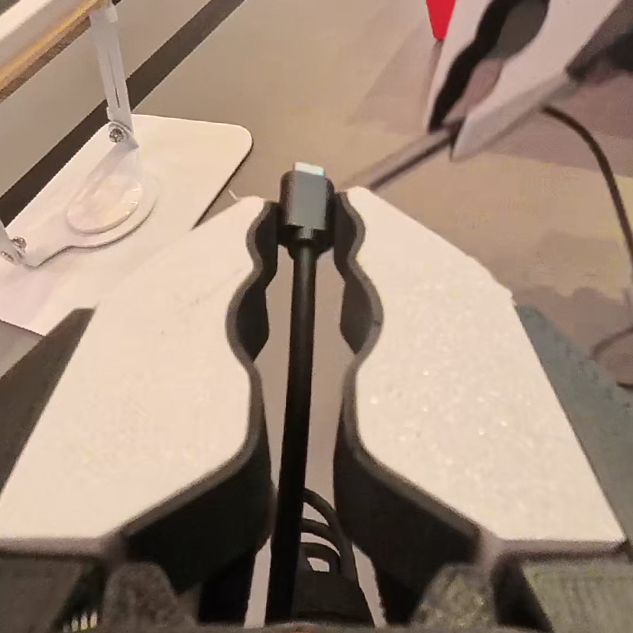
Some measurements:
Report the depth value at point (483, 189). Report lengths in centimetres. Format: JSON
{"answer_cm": 40.4}
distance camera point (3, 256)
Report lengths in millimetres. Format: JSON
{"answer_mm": 440}
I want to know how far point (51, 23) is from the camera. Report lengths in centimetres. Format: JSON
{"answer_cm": 33.2}
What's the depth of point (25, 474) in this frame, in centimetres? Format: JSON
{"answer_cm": 7.1}
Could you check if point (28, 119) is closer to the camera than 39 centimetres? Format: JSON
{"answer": false}
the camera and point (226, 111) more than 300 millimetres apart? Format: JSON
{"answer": true}
